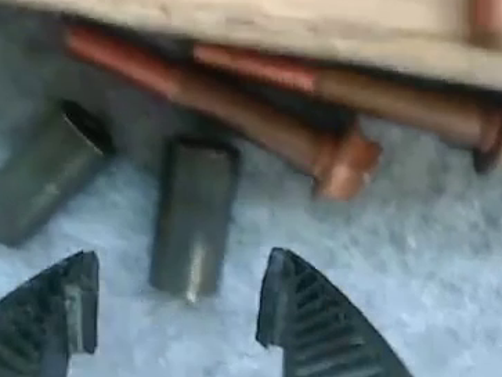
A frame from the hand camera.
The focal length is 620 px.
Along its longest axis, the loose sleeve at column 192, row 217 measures four centimetres.
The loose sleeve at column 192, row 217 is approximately two centimetres in width.
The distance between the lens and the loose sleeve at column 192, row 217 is fifteen centimetres.
